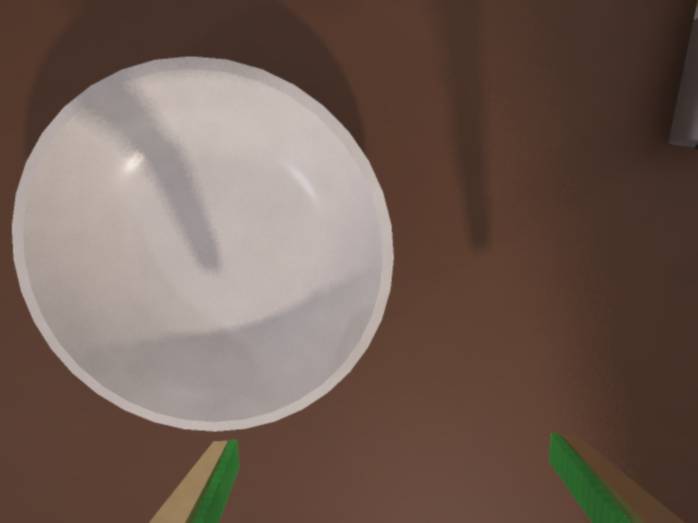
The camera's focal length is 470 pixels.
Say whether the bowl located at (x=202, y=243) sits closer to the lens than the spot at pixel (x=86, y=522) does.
Yes.
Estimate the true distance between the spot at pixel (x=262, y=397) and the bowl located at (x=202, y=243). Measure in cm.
5.1 cm.
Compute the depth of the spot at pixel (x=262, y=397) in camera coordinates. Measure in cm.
14.4 cm.
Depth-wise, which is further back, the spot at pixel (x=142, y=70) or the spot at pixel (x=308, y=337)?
The spot at pixel (x=308, y=337).
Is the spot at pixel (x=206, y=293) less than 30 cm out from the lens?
Yes.
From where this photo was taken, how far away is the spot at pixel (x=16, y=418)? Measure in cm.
16.5 cm.
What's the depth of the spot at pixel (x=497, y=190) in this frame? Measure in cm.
15.0 cm.
